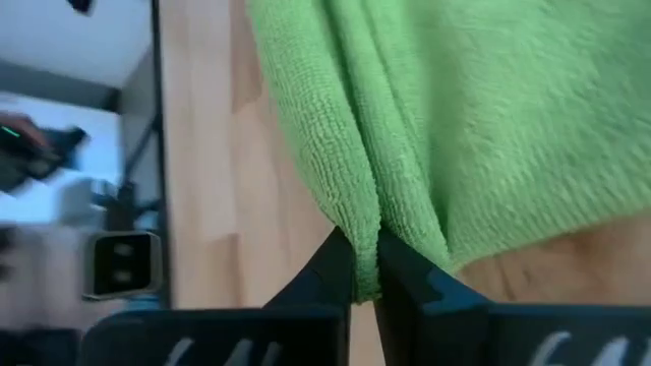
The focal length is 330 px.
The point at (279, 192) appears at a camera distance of 15.9 centimetres.
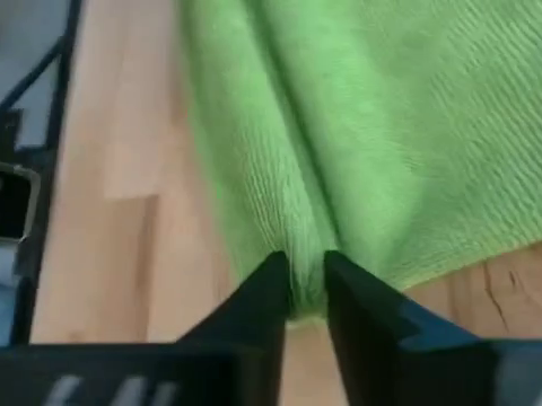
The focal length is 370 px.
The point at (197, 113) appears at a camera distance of 16.4 centimetres.
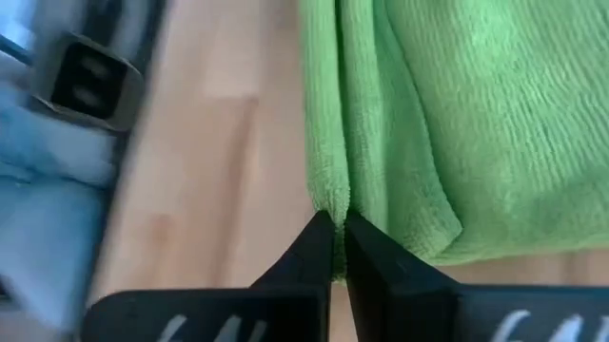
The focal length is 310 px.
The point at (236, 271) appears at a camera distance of 13.9 centimetres.
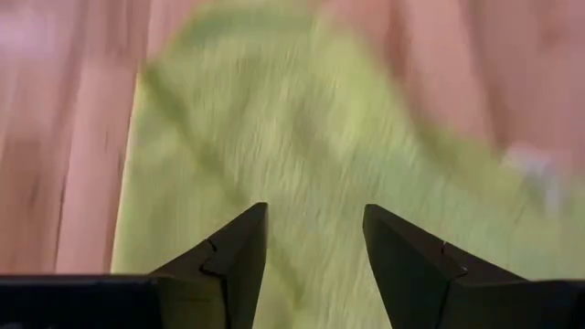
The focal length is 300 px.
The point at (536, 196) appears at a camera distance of 17.1 centimetres.
